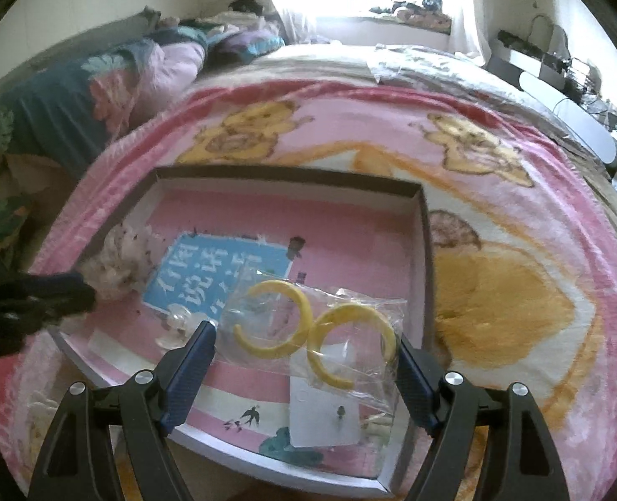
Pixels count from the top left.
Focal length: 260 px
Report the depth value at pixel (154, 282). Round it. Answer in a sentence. Seen from the camera, pixel (154, 282) lies at a depth of 8 inches.
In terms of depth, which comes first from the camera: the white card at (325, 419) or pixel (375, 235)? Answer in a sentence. From the camera's viewpoint, the closer of the white card at (325, 419) and pixel (375, 235) is the white card at (325, 419).
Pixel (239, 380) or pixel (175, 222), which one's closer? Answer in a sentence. Comparing pixel (175, 222) with pixel (239, 380), the nearer to the camera is pixel (239, 380).
